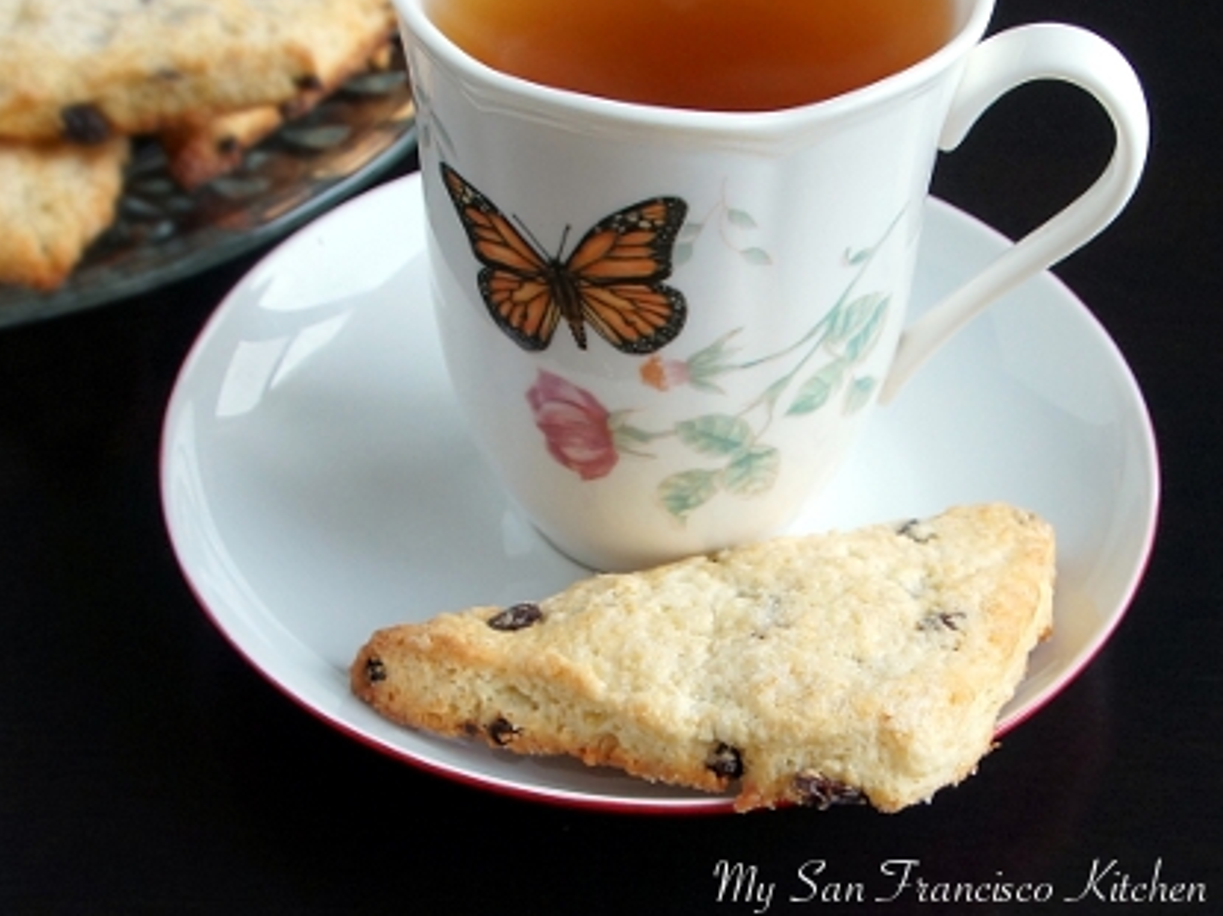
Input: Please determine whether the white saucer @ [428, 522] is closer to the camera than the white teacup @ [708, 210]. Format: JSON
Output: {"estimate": false}
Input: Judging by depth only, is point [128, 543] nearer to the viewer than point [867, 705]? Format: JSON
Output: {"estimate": false}
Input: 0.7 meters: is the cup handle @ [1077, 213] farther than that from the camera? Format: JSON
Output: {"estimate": false}
